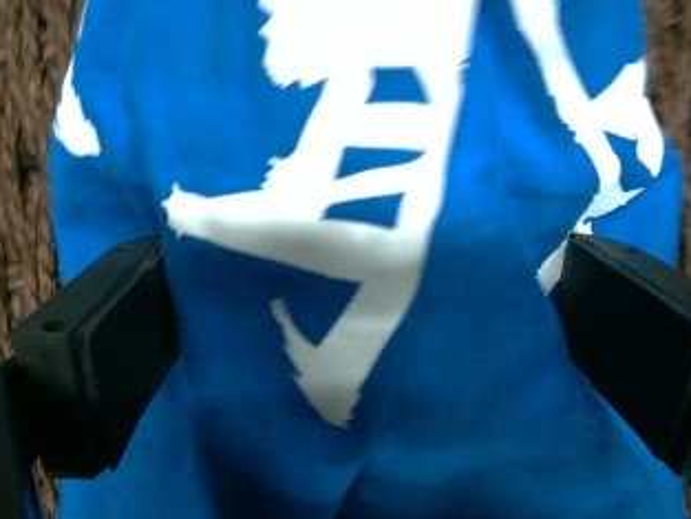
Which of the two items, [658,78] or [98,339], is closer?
[98,339]

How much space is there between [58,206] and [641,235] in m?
0.115

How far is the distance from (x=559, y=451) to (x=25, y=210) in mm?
121

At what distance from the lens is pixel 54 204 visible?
0.305 ft

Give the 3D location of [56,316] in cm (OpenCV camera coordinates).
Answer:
(-3.8, 0.7, 6.1)

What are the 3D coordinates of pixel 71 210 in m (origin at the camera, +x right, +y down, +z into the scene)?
(-0.053, -0.009, 0.091)

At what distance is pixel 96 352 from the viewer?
2.40 inches

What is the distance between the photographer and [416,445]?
0.080 metres

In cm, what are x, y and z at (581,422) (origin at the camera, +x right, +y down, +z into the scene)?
(4.1, 2.9, 8.4)

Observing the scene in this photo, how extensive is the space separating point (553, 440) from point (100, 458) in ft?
0.236

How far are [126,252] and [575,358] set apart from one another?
8.0 centimetres

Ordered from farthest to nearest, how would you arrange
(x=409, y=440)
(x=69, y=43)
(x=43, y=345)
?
1. (x=69, y=43)
2. (x=409, y=440)
3. (x=43, y=345)

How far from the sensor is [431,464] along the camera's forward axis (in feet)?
0.265

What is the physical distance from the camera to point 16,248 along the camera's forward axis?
10.8cm

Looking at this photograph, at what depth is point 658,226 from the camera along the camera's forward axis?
96 millimetres

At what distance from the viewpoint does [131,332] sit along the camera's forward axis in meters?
0.069

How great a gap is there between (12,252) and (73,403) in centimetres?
6.7

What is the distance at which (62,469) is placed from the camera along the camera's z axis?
0.208ft

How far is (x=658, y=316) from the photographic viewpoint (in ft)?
0.224

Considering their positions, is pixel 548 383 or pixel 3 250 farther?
pixel 3 250

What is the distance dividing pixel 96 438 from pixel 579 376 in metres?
0.078

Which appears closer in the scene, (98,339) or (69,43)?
(98,339)

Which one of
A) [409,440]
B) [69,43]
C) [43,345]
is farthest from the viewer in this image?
[69,43]
